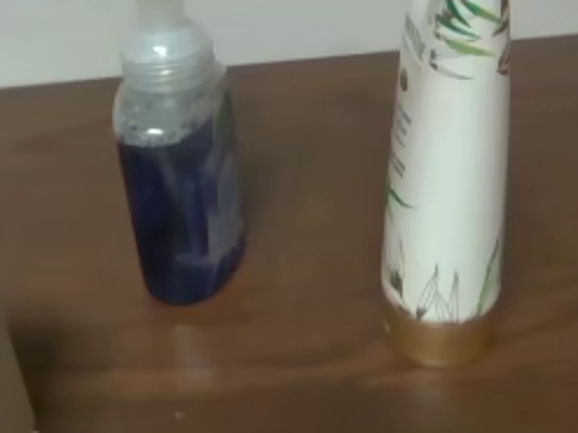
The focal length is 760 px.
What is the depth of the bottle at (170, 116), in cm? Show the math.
Physical size: about 5.5 cm
Edge pixels: (116, 126), (231, 105)
Apparent size = sqrt((231 - 116)^2 + (126 - 105)^2) = 117 px
Distance = focal length * physical size / apparent size = 760 * 5.5 / 117 = 35.7 cm
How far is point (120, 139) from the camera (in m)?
0.336
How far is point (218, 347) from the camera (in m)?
0.345
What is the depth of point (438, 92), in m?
0.262
